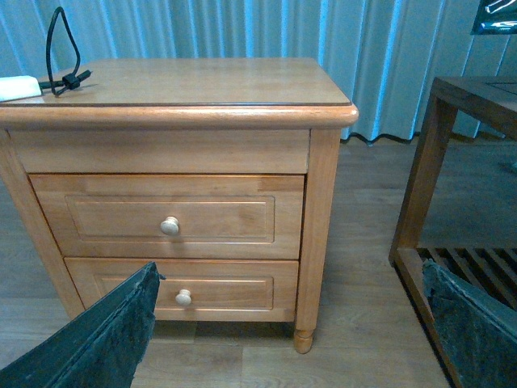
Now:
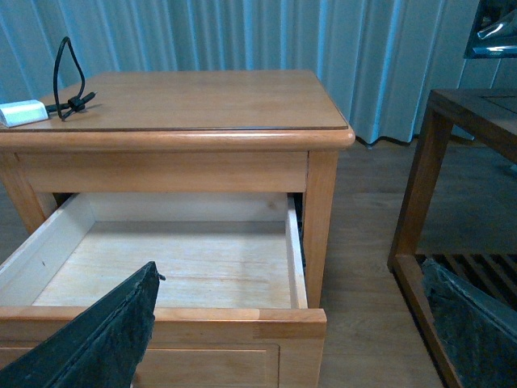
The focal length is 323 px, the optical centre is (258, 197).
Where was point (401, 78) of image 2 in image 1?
[402, 74]
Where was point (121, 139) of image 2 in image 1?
[116, 114]
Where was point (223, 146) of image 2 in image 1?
[222, 123]
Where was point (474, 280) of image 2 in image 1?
[478, 273]
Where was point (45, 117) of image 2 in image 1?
[38, 93]
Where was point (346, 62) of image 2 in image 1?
[348, 58]
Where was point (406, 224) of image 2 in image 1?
[408, 216]
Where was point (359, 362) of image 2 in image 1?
[361, 356]
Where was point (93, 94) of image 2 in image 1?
[89, 72]
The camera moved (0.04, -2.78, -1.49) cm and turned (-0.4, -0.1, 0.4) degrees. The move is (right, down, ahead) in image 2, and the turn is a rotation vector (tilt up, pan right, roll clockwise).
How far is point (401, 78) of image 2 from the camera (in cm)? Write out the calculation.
In image 1: (402, 74)
Lens distortion: small
Without the rotation = (402, 74) rotated by (0.4, 0.1, -0.4) degrees = (402, 70)
Shift in y = 70 - 78 = -8 px, too small to triangulate
Depth by eye: about 137.7 cm
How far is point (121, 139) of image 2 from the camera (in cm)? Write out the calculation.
In image 1: (116, 114)
Lens distortion: small
Without the rotation = (116, 114) rotated by (0.4, 0.1, -0.4) degrees = (116, 113)
Shift in y = 113 - 139 = -26 px
Pixels from centre = 113 - 197 = -84 px
Depth = (focal length * move down - pixels from centre * move ahead) / shift = (323 * (-2.78) - (-84) * (-1.49)) / (-26) = (-897.94 - 125.16) / (-26) = -1023.1 / (-26) = 39.4 cm
